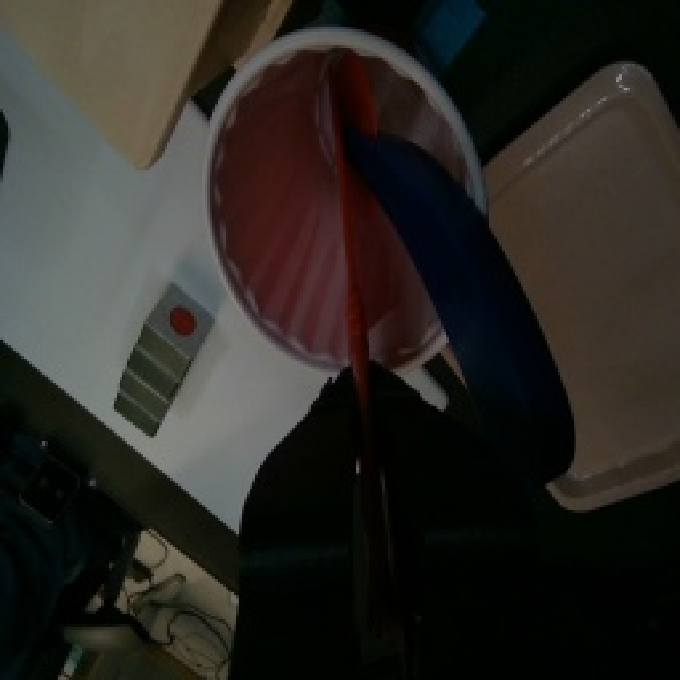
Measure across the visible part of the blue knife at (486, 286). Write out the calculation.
Real span ≈ 2.6 cm
Edge pixels: (437, 311), (513, 273)
Span in the image = sqrt((513 - 437)^2 + (311 - 273)^2) = 85 px
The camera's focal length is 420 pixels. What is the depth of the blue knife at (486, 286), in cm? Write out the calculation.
Distance = focal length * real span / span in the image = 420 * 2.6 / 85 = 12.8 cm
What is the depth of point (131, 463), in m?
0.45
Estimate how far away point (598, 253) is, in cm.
24.6
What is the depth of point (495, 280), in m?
0.12
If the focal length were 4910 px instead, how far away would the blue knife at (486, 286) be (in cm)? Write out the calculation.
Distance = focal length * real span / span in the image = 4910 * 2.6 / 85 = 150.2 cm
